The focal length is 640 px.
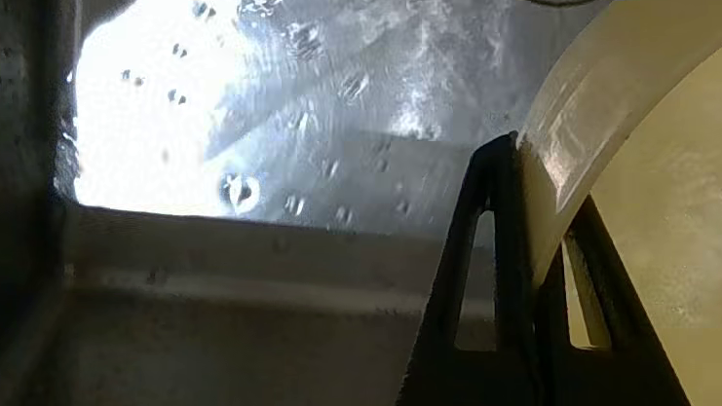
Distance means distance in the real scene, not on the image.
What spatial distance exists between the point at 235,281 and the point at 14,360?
4.63 inches

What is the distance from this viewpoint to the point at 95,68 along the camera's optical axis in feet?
1.120

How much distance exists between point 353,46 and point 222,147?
0.303 ft

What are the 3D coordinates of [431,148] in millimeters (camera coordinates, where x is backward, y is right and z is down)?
(-379, 43, -33)

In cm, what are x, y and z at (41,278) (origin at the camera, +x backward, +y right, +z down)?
(-37.6, -17.2, 4.1)

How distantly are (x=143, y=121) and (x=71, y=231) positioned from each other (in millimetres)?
78

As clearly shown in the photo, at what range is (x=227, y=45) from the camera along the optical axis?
343 mm

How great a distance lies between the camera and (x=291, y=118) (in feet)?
1.195

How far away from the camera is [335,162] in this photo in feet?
1.241

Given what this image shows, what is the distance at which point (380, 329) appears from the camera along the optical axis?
402 millimetres

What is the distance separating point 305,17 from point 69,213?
0.170 meters

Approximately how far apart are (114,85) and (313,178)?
115mm

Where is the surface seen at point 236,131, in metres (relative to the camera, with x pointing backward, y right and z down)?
(-0.365, -0.067, -0.040)

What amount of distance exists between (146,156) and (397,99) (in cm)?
14.1

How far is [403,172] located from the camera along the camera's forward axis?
38.4cm

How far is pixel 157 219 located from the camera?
38.3 centimetres

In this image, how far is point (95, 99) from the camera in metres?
0.349

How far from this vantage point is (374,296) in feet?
1.353
